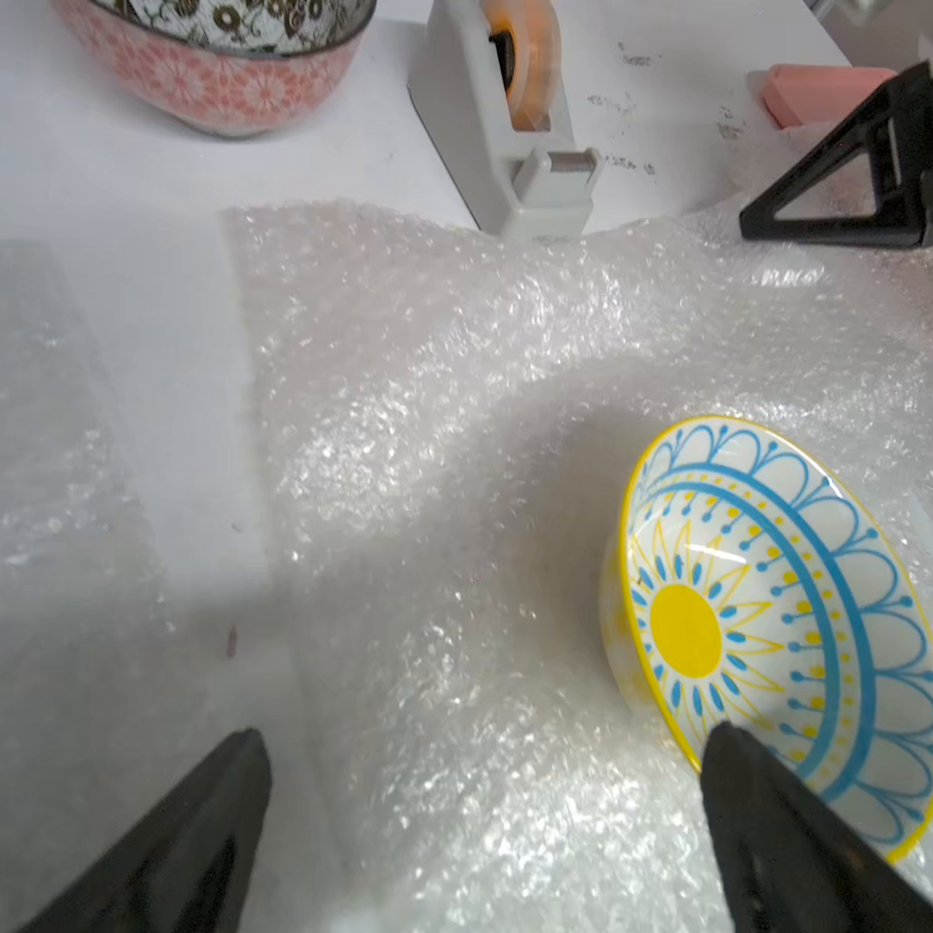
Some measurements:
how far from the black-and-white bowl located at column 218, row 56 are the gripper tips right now 7.8 inches
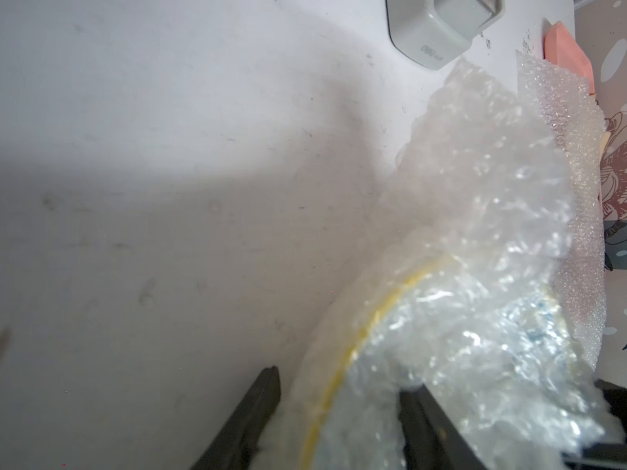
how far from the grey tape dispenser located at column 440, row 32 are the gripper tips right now 6.4 inches
